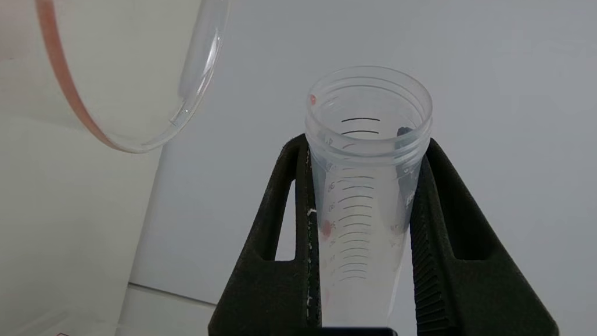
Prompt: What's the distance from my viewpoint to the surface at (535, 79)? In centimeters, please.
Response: 33.6

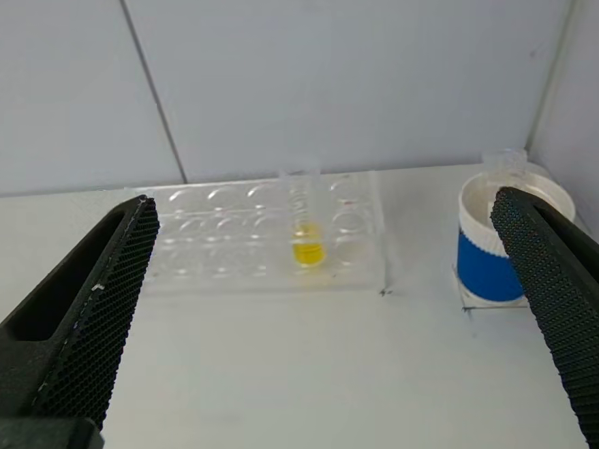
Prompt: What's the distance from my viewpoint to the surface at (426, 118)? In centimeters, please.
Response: 47.9

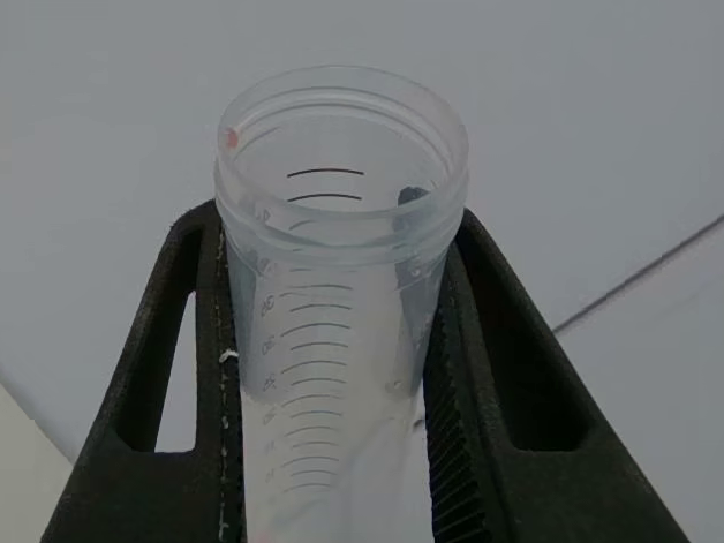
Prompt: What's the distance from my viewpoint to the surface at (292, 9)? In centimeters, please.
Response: 32.3

